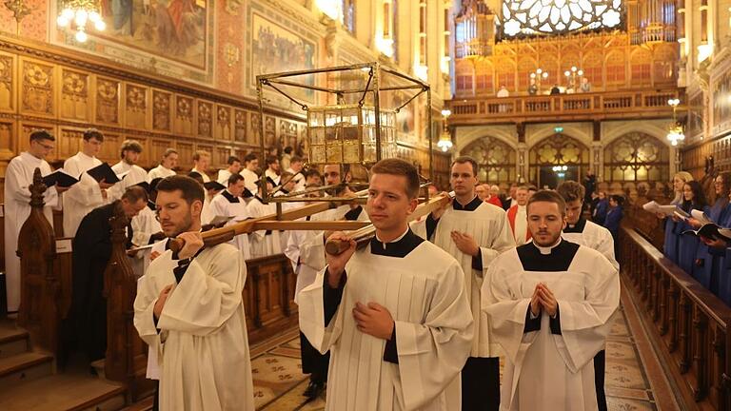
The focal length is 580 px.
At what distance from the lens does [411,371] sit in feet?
7.86

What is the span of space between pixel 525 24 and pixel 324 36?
16.8 meters

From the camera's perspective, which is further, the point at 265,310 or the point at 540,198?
the point at 265,310

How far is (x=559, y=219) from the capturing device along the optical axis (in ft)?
11.0

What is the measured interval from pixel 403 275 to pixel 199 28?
9.43m

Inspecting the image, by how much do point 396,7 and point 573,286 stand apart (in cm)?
2104

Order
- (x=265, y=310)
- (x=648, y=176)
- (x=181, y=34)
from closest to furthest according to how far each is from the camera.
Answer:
(x=265, y=310)
(x=181, y=34)
(x=648, y=176)

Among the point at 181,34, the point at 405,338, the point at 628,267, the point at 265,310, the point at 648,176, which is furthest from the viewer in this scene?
the point at 648,176

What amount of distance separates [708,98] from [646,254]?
1246cm

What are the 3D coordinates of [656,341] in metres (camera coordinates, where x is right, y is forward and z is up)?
(3.42, 6.84, -1.59)

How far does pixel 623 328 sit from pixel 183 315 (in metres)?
6.71

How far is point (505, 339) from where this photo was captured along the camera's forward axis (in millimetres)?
3316

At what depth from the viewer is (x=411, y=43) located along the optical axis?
23422 mm

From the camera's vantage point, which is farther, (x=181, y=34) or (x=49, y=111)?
(x=181, y=34)

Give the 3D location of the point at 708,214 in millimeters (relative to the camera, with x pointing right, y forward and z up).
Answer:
(3732, 6336, -98)

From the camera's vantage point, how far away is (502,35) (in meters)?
28.8

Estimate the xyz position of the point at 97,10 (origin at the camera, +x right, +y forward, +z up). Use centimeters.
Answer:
(-346, 753, 252)

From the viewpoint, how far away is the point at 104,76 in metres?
8.50

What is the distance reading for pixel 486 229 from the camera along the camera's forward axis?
14.5ft

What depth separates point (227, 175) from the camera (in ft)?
31.2

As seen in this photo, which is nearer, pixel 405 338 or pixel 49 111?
pixel 405 338

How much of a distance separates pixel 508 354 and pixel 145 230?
4.54 metres

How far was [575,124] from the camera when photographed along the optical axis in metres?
25.6
